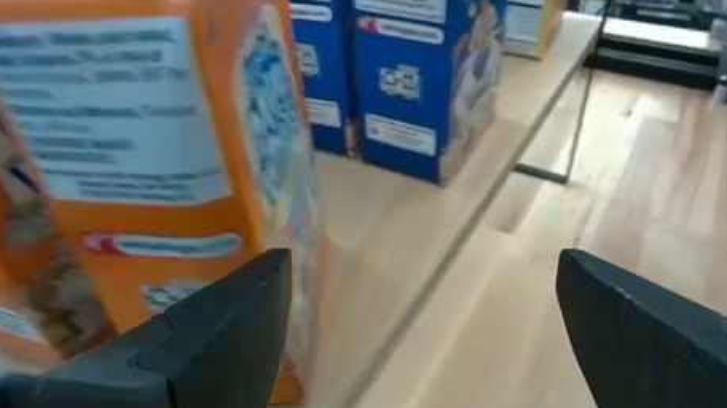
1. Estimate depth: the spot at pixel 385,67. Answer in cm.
Its depth is about 20.2 centimeters.
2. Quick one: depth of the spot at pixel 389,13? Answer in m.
It's roughly 0.186 meters from the lens.
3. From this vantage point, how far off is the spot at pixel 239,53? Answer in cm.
It's 10.2 centimeters away.
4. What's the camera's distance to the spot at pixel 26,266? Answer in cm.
I'd say 13.9 centimeters.
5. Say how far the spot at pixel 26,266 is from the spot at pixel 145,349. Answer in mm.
I'd say 95 millimeters.
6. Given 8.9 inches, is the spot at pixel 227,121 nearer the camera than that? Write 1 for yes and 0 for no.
1
